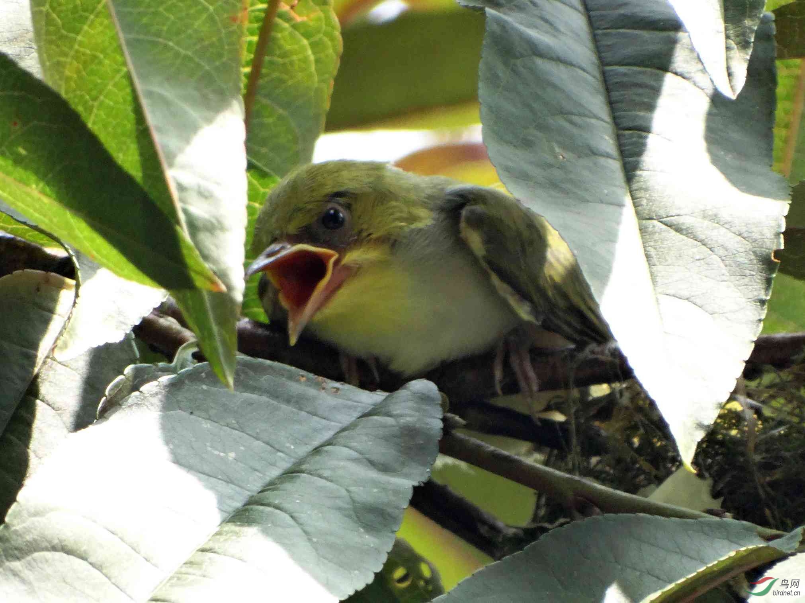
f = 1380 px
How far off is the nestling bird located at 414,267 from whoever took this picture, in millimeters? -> 224 mm
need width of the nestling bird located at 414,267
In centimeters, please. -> 3.1 cm
